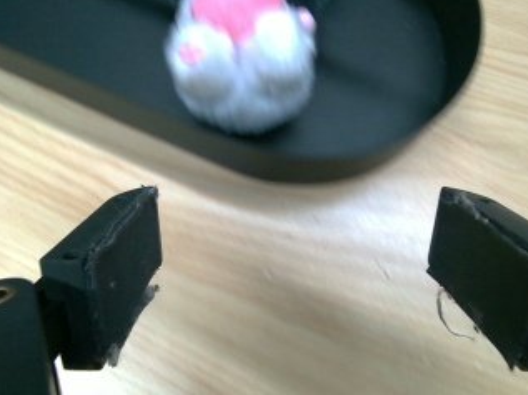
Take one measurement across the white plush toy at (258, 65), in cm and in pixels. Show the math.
True span ≈ 4.9 cm
Edge pixels: (169, 65), (313, 65)
Span in pixels = 313 - 169 = 144 px
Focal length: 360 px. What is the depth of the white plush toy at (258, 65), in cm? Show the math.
Depth = focal length * true span / span in pixels = 360 * 4.9 / 144 = 12.3 cm
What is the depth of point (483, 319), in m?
0.077
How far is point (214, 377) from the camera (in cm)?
13.1
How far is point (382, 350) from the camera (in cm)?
13.7
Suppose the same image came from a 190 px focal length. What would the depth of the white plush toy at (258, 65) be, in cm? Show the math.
Depth = focal length * true span / span in pixels = 190 * 4.9 / 144 = 6.5 cm
